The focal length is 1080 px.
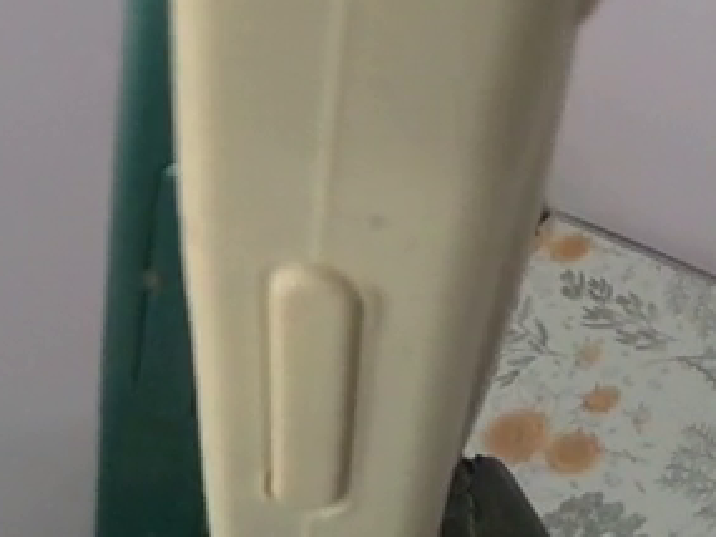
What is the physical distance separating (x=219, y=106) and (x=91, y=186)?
62.8 cm

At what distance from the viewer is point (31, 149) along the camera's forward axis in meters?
0.628

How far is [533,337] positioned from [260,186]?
2.175ft

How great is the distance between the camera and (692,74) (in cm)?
54.3

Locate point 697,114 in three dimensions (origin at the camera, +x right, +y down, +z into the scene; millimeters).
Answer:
(179, -82, 561)

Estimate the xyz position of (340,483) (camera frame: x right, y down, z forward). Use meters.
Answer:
(-0.001, 0.012, 0.061)

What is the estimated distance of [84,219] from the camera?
65.9 cm

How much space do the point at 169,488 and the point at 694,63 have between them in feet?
1.671

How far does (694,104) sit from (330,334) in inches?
21.36

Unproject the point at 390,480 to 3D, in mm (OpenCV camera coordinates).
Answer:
(2, 12, 61)

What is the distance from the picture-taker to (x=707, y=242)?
0.647 metres

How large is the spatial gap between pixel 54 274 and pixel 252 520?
2.043 ft

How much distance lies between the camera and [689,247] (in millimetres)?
665

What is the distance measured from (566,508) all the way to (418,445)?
0.556 metres

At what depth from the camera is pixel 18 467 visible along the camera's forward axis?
2.267ft

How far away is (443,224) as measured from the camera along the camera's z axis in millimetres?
49

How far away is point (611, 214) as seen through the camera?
0.717m

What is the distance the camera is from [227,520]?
0.065 m
